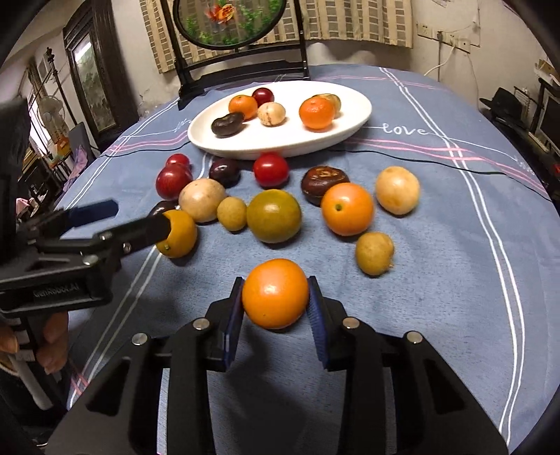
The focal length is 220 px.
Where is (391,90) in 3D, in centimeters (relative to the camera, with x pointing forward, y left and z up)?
(33.2, -23.6, 28.7)

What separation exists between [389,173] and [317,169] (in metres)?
0.061

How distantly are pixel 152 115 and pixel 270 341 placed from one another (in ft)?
2.043

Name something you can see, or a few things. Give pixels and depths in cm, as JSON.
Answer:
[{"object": "green-yellow fruit", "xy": [274, 216], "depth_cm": 13.8}, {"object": "white plate", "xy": [354, 116], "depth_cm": 24.9}]

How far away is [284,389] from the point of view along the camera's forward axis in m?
0.092

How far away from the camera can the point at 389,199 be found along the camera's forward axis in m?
0.148

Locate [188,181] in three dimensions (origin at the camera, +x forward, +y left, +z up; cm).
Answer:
(20.1, 9.0, 4.7)

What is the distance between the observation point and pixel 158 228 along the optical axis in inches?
4.67

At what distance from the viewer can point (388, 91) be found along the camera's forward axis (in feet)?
1.077

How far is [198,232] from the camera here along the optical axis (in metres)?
0.180

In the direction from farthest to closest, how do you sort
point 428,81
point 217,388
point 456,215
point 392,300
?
point 428,81 > point 456,215 > point 392,300 > point 217,388

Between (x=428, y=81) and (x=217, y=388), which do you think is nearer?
(x=217, y=388)

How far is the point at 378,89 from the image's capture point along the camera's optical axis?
34.1 cm

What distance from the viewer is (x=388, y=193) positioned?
146 mm

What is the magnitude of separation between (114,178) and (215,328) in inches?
14.23

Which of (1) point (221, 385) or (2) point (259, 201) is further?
(2) point (259, 201)

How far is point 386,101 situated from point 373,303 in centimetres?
35.2

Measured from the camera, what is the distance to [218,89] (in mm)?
503
